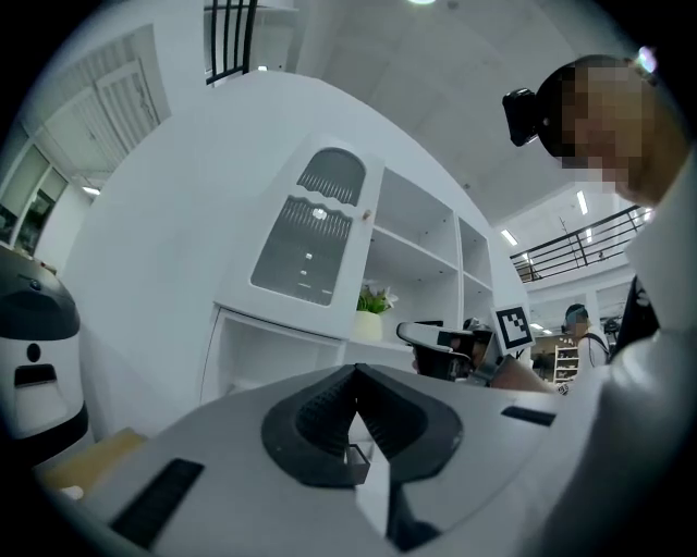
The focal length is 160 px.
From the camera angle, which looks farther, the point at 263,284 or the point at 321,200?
the point at 321,200

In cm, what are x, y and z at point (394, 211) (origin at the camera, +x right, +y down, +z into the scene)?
(21.3, -34.1, 76.5)

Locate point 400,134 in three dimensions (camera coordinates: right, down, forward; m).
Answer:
(0.459, -1.387, 1.220)

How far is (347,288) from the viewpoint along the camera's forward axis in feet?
1.24

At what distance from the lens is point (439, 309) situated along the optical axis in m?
0.60

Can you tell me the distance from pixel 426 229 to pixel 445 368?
0.77 meters

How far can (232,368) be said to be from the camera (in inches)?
15.29

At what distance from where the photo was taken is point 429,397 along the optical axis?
6.1 centimetres

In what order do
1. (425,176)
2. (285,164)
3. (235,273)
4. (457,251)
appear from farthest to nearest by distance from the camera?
1. (425,176)
2. (457,251)
3. (285,164)
4. (235,273)

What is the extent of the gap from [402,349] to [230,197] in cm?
87.6

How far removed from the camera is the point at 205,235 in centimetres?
50.3

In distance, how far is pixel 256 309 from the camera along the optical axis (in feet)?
0.98

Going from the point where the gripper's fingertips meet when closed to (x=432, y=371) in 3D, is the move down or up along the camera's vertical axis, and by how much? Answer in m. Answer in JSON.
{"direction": "down", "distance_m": 0.091}

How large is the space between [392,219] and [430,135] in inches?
171.73

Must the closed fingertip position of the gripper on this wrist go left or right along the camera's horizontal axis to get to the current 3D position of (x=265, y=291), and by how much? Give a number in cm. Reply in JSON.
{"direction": "left", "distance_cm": 18.5}

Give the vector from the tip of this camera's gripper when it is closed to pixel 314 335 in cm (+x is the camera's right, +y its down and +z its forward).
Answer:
(-8.9, 6.7, 23.2)

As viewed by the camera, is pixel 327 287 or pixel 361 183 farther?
pixel 361 183

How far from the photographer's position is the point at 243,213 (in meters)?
0.57

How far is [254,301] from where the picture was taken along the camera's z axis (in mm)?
302

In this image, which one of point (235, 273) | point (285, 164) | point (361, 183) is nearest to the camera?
point (235, 273)

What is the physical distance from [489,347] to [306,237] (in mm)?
397

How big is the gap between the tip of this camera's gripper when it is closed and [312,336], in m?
0.26

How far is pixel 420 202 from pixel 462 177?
4.69 metres

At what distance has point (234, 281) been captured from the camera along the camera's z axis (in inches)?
11.63

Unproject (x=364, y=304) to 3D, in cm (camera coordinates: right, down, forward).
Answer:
(3.9, 7.5, 50.9)

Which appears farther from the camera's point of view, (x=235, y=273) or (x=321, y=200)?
(x=321, y=200)

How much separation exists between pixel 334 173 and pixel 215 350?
1.840 feet
